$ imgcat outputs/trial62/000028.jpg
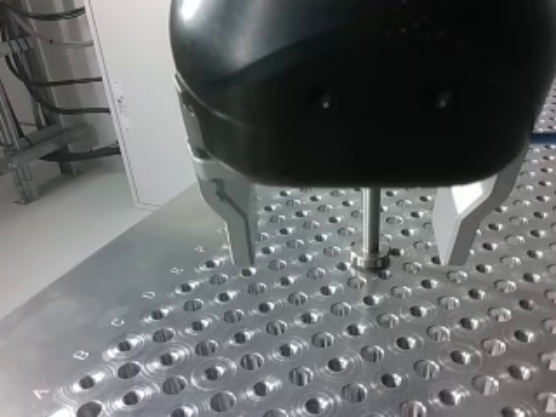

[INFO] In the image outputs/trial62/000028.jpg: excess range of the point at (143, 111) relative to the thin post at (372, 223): 135.0 cm
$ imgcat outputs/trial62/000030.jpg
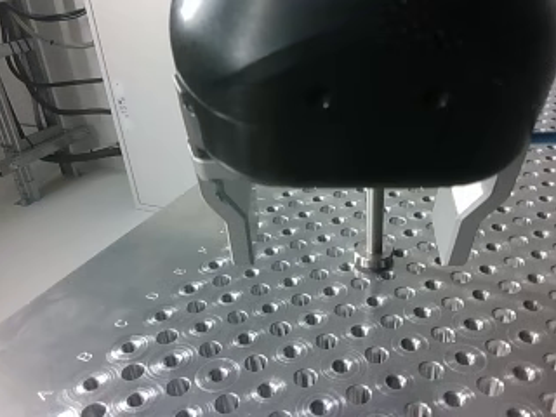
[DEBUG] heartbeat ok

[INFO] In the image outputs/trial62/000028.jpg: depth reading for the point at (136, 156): 169.2 cm
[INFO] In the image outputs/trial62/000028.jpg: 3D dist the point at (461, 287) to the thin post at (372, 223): 4.8 cm
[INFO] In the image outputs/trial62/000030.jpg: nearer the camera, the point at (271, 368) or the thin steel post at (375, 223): the point at (271, 368)
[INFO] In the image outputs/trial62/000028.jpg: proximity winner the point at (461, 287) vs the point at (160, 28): the point at (461, 287)
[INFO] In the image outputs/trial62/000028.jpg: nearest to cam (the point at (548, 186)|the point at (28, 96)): the point at (548, 186)
